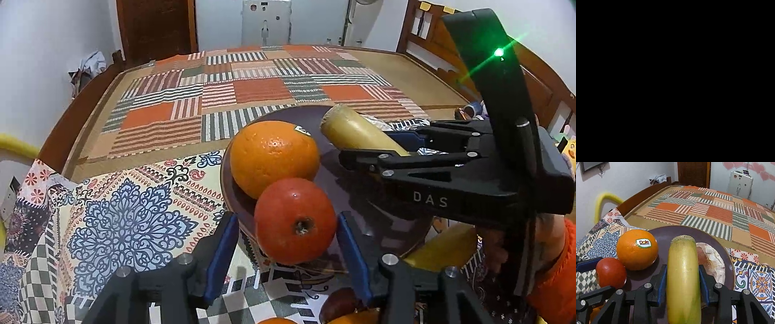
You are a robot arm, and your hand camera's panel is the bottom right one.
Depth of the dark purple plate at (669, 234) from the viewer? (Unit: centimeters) I'd estimate 19.1 cm.
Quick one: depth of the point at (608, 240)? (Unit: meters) Maybe 0.231 m.
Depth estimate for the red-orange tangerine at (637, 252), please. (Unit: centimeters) I'd estimate 11.6 cm.
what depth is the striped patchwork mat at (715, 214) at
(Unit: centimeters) Around 58.5 cm.
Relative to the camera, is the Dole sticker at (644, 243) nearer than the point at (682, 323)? no
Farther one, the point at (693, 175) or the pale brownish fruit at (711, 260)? It's the point at (693, 175).
